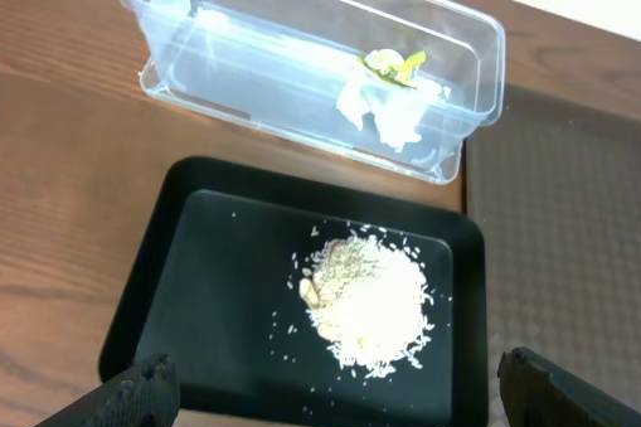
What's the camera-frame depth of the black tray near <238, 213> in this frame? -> 36.0 centimeters
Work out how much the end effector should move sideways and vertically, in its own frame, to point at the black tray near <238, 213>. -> Left: 8.5 centimeters / down: 7.5 centimeters
